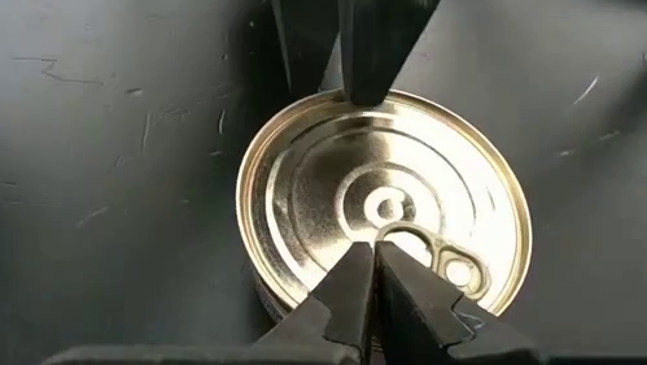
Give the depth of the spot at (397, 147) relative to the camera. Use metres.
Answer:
0.129
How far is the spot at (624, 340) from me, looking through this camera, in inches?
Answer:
5.5
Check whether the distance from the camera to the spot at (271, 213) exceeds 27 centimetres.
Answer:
No.
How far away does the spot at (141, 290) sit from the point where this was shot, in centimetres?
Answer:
12.9
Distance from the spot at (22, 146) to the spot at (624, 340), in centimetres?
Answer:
22.1
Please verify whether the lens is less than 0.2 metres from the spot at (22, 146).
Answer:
Yes.
